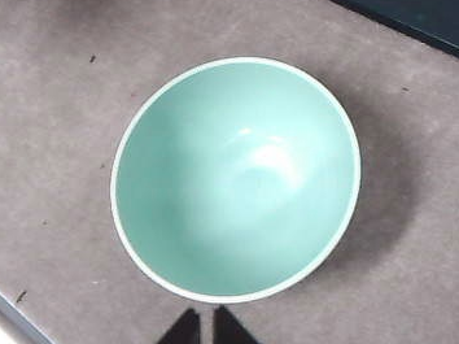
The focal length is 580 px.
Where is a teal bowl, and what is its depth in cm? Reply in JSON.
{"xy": [235, 184], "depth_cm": 32.8}
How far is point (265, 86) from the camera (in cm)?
30.8
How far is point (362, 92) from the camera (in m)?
0.324
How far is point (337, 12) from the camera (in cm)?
34.2
